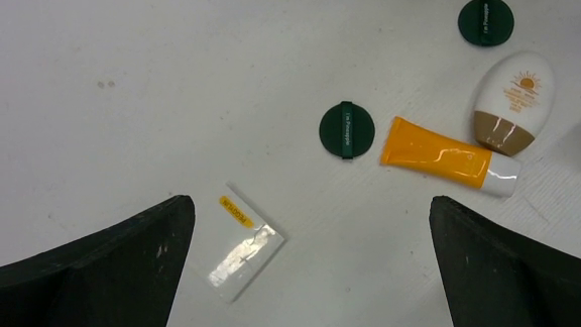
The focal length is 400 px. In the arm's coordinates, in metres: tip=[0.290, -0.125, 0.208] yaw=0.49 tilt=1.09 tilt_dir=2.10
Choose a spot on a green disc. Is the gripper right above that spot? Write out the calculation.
Green disc: at (346, 130)
Where the gripper would land: (340, 225)
Error right in the image ≈ 0.007 m
Error up in the image ≈ 0.085 m
Image right, in the arm's axes = (cos(yaw), sin(yaw)) = (cos(0.49), sin(0.49)) = (0.882, 0.471)
Image up, in the arm's axes = (-sin(yaw), cos(yaw)) = (-0.471, 0.882)
Move = error right * image right + error up * image up = 0.007 * (0.882, 0.471) + 0.085 * (-0.471, 0.882) = (-0.034, 0.078) m
Goal = tip + move = (0.290, -0.125) + (-0.034, 0.078) = (0.256, -0.047) m
Distance to move = sqrt((-0.034)^2 + 0.078^2) = 0.085 m
Lined up (within 0.02 m)? 0.085 >= 0.02, so no
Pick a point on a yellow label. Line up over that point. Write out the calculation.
Yellow label: at (225, 201)
Where the gripper would land: (340, 225)
Error right in the image ≈ -0.104 m
Error up in the image ≈ 0.022 m
Image right, in the arm's axes = (cos(yaw), sin(yaw)) = (cos(0.49), sin(0.49)) = (0.882, 0.471)
Image up, in the arm's axes = (-sin(yaw), cos(yaw)) = (-0.471, 0.882)
Move = error right * image right + error up * image up = -0.104 * (0.882, 0.471) + 0.022 * (-0.471, 0.882) = (-0.102, -0.030) m
Goal = tip + move = (0.290, -0.125) + (-0.102, -0.030) = (0.188, -0.155) m
Distance to move = sqrt((-0.102)^2 + (-0.030)^2) = 0.106 m
Lined up before the move (within 0.02 m)? 0.106 >= 0.02, so no
